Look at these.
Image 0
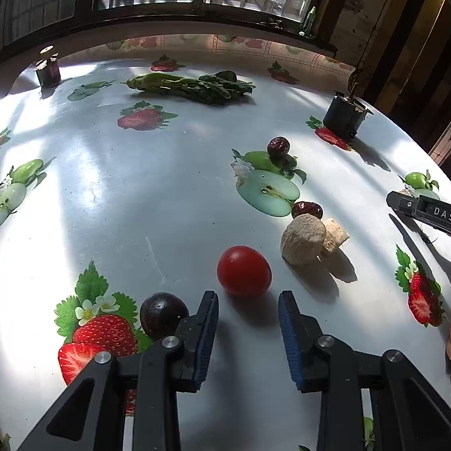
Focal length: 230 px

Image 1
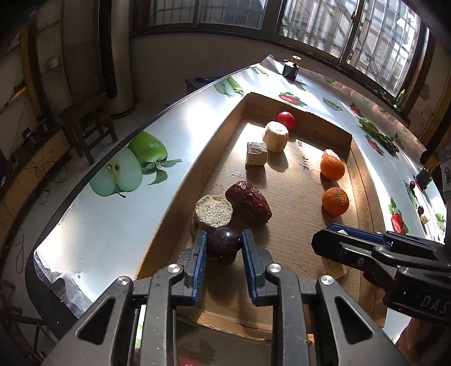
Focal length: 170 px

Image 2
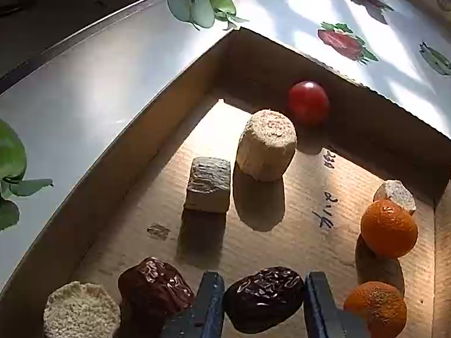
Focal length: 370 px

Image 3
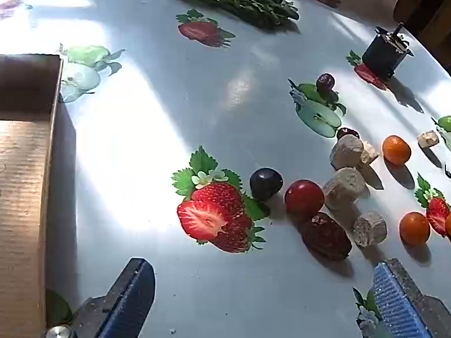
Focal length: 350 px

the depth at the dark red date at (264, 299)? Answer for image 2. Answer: 4.3 inches
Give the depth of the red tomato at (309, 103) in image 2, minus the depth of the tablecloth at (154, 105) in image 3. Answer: -2.1 inches
